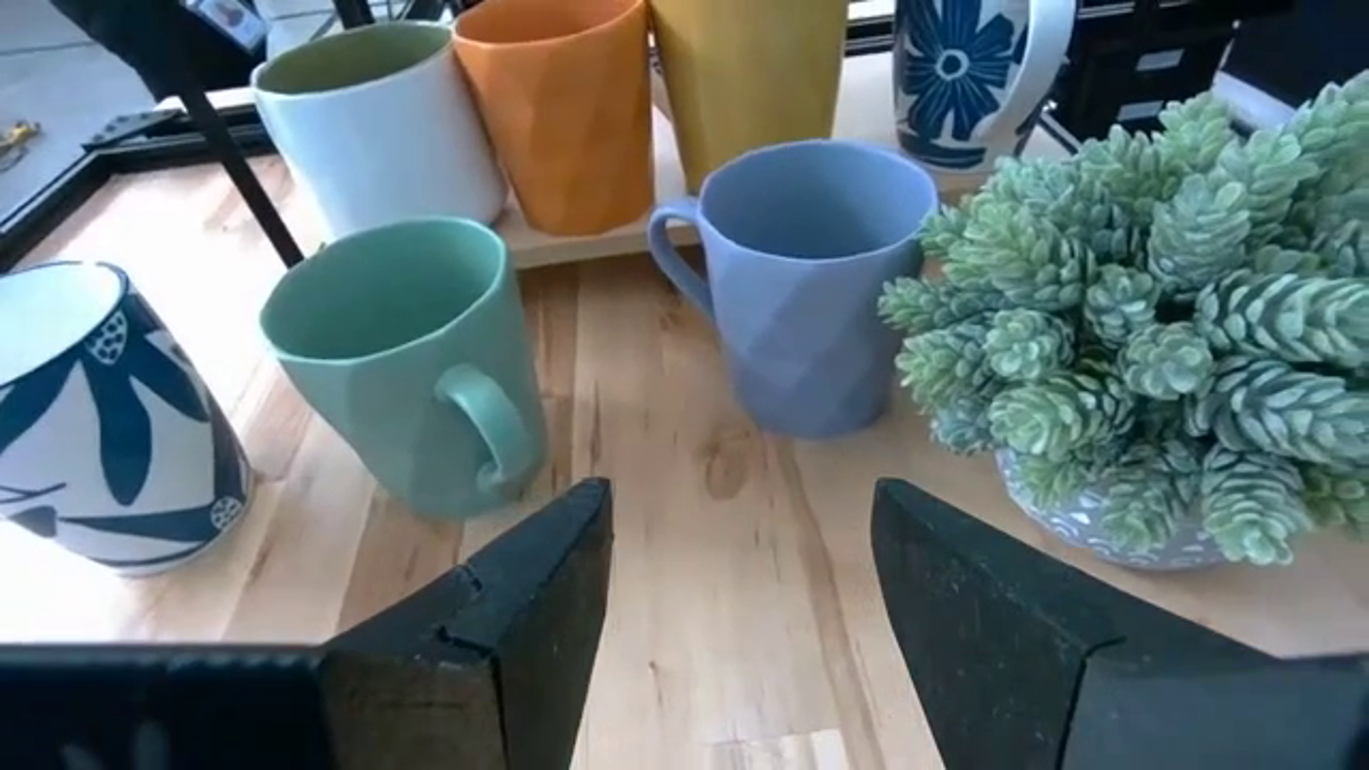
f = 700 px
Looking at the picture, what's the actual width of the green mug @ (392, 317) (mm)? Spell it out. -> seventy-seven millimetres
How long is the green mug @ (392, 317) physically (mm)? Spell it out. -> one hundred nineteen millimetres
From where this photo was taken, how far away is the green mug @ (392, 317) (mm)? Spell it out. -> two hundred ninety millimetres
